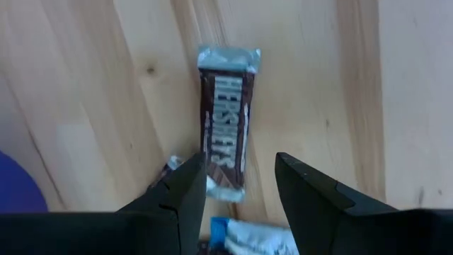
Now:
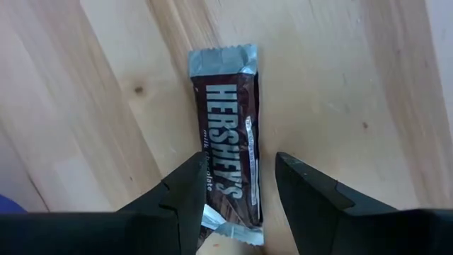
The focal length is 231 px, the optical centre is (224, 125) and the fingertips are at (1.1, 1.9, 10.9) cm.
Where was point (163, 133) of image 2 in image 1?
[167, 109]
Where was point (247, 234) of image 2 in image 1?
[232, 195]
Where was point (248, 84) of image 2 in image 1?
[251, 80]
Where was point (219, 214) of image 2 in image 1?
[212, 179]
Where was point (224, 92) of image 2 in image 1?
[230, 84]
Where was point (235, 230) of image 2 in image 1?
[223, 193]
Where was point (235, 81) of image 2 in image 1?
[241, 77]
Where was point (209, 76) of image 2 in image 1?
[219, 71]
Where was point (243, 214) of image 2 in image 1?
[232, 179]
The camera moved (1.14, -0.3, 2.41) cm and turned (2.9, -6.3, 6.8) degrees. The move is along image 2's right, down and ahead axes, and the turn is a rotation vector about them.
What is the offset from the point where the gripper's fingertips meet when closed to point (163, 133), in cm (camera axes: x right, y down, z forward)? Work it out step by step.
Match in image 1: (167, 109)
Lens distortion: small
Corrected for the turn = (167, 109) rotated by (-2.9, 6.3, -6.8) degrees = (193, 126)
Parallax in x = 193 − 163 = 30 px
Pixels from centre = 193 − 224 = -31 px
Depth = (focal length × move right − pixels from centre × move ahead) / parallax = (231 × 1.14 − (-31) × 2.41) / 30 = (263.34 − (-74.71)) / 30 = 338.05 / 30 = 11.3 cm
Right of the camera = (x − centre x) × depth / focal length = (163 − 224) × 11.3 / 231 = -3.0 cm
Down from the camera = (y − centre y) × depth / focal length = (133 − 125) × 11.3 / 231 = 0.4 cm
Offset = (right, down, depth) − fingertips = (-3.0, 0.4, 11.3) − (1.1, 1.9, 10.9) = (-4.1, -1.5, 0.4) cm
Is that point where the fingertips would close? maybe
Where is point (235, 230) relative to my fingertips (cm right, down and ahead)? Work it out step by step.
Match in image 1: (223, 193)
Lens distortion: small
Corrected for the turn = (223, 193) rotated by (-2.9, 6.3, -6.8) degrees = (258, 205)
Parallax in y = 205 − 230 = -25 px
Pixels from centre = 205 − 125 = 80 px
Depth = (focal length × move down − pixels from centre × move ahead) / parallax = (231 × (-0.3) − 80 × 2.41) / (-25) = (-69.3 − 192.8) / (-25) = -262.1 / (-25) = 10.5 cm
Right of the camera = (x − centre x) × depth / focal length = (235 − 224) × 10.5 / 231 = 0.5 cm
Down from the camera = (y − centre y) × depth / focal length = (230 − 125) × 10.5 / 231 = 4.8 cm
Offset = (right, down, depth) − fingertips = (0.5, 4.8, 10.5) − (1.1, 1.9, 10.9) = (-0.6, 2.9, -0.4) cm
Is that point where the fingertips would close? no
